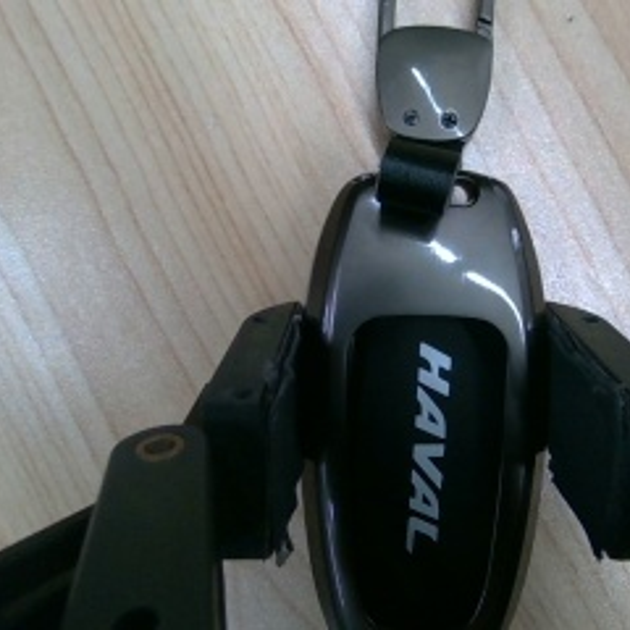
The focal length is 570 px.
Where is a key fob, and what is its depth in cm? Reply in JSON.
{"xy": [423, 300], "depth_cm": 8.4}
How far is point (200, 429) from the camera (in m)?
0.072
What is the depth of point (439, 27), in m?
0.100
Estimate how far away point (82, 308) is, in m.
0.110
